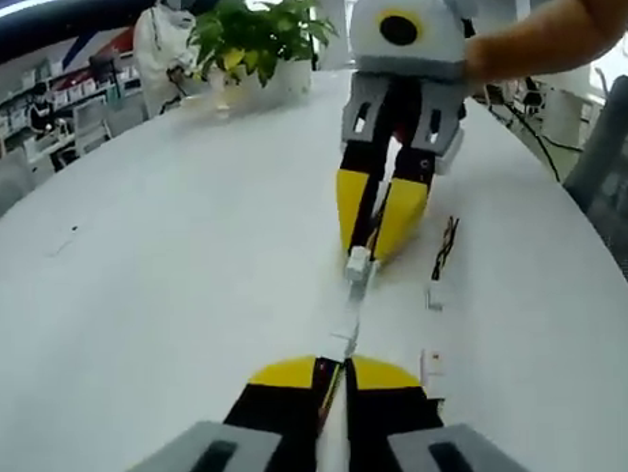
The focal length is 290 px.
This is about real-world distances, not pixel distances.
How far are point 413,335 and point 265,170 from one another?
0.259 m

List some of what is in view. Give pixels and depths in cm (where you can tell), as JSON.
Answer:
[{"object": "socket cable", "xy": [341, 335]}, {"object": "plug", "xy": [356, 268], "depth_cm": 15.2}]

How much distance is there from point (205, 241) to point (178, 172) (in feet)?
0.675

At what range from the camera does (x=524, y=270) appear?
0.159 m

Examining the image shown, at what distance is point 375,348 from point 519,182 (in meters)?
0.257

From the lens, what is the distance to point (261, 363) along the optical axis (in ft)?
0.447

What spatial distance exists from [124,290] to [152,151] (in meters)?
0.429

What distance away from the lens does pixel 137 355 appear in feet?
0.462

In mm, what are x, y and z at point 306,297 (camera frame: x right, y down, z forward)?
(-5, 37, 171)

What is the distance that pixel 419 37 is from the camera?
130mm

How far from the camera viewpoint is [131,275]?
20.2cm

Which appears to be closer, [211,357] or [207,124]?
[211,357]

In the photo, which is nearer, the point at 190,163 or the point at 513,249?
the point at 513,249

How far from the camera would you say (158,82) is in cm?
110.0

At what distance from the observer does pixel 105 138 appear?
6.774ft

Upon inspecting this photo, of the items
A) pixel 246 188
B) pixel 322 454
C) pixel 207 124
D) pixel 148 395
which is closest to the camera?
pixel 322 454

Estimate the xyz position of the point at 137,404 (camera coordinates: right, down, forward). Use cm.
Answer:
(-9.7, 9.2, 11.4)

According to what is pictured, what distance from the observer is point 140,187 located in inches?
14.02
